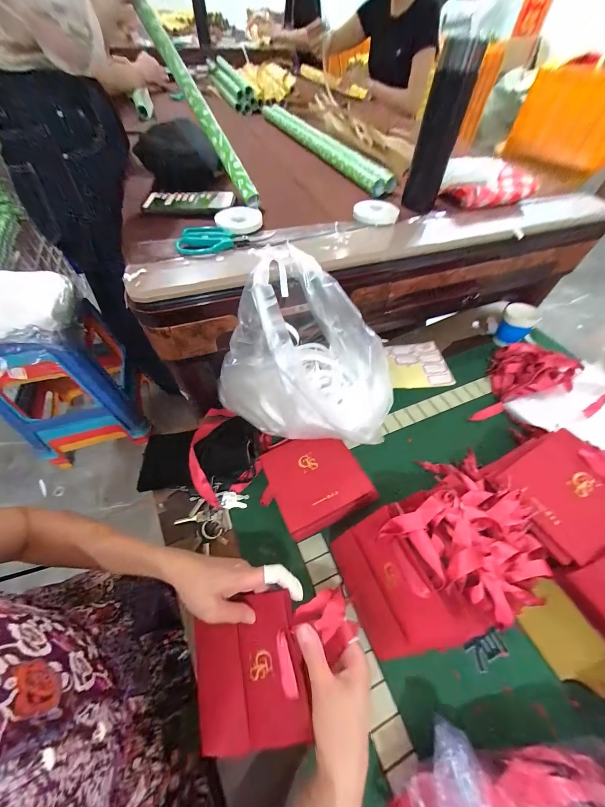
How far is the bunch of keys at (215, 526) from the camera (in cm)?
45.9
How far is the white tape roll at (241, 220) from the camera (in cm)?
47.9
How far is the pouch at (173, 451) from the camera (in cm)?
49.7
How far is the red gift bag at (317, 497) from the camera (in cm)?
47.2
